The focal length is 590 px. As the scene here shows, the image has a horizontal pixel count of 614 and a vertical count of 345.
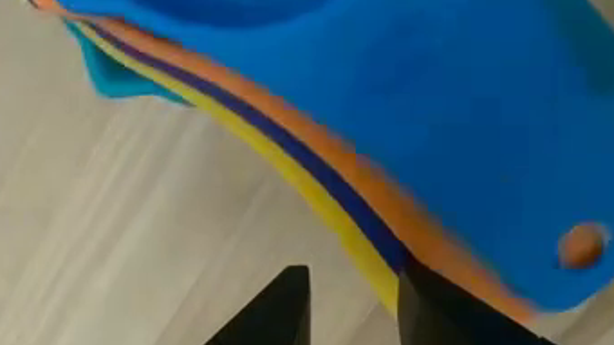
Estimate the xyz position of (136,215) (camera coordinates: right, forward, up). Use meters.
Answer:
(-0.050, 0.170, -0.013)

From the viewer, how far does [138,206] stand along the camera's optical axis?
0.558 ft

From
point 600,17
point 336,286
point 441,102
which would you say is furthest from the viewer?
point 336,286

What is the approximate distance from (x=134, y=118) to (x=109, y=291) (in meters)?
0.053

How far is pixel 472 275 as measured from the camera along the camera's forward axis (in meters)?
0.108

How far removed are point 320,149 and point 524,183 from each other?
0.118 feet

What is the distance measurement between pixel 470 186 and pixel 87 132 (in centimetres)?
11.5

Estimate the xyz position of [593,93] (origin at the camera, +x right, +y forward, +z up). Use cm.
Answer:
(4.8, 9.8, 1.3)

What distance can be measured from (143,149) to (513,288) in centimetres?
10.8

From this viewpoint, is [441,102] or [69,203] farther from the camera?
[69,203]

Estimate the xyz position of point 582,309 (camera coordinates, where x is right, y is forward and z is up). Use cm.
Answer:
(7.6, 16.0, -3.8)

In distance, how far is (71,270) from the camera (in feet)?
0.573

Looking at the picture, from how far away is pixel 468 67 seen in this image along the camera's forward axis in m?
0.095

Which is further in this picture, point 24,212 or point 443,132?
point 24,212

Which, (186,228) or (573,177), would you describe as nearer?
(573,177)

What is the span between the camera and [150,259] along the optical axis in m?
0.172

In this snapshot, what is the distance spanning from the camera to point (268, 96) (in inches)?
3.85

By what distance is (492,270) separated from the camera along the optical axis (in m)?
0.107

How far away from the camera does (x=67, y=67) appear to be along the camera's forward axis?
0.167 meters

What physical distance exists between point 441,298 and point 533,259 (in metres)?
0.027

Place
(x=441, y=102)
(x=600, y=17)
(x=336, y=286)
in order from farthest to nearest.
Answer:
1. (x=336, y=286)
2. (x=600, y=17)
3. (x=441, y=102)

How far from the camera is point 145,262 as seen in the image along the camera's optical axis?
0.172m
